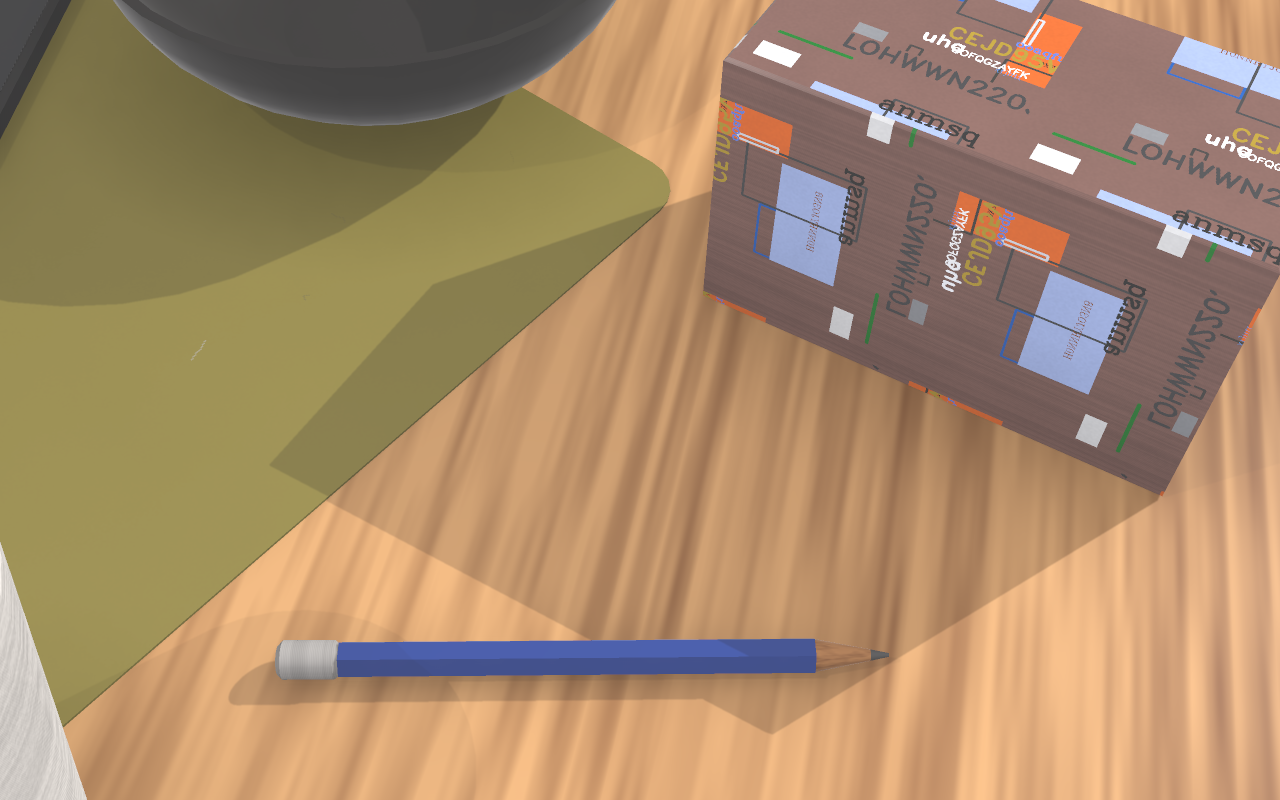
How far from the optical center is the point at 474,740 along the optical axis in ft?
0.982

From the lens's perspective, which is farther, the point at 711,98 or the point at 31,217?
the point at 711,98

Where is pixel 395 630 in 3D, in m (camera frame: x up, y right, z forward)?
(-0.049, -0.051, 0.314)

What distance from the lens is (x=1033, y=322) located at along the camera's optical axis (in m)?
0.323

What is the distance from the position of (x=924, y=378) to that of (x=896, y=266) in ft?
0.112

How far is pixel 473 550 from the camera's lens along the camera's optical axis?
1.072ft

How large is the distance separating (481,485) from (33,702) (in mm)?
125

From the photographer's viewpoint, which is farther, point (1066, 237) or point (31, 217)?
point (31, 217)

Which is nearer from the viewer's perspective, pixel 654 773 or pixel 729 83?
pixel 654 773

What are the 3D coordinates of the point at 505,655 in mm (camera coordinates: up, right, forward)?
(-52, -27, 303)

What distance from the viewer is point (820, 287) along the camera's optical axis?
35.0 centimetres

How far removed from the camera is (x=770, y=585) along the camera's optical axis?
323mm

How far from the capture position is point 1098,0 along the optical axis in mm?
454

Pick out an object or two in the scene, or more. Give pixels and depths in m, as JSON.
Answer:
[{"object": "pencil", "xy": [561, 657], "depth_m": 0.303}]

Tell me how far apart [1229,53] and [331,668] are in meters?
0.229

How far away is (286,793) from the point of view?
0.956 feet

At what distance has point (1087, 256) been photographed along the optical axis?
11.90 inches

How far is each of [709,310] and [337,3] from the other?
6.10 inches
